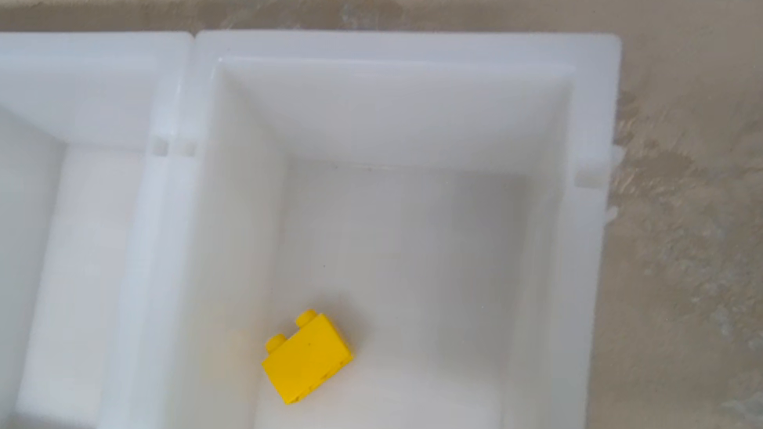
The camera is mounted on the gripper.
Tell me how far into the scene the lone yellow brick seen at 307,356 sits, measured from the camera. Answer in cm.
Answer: 20.5 centimetres.
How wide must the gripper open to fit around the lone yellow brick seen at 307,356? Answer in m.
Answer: 0.022 metres.
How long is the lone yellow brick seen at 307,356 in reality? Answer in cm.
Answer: 3.2 centimetres.
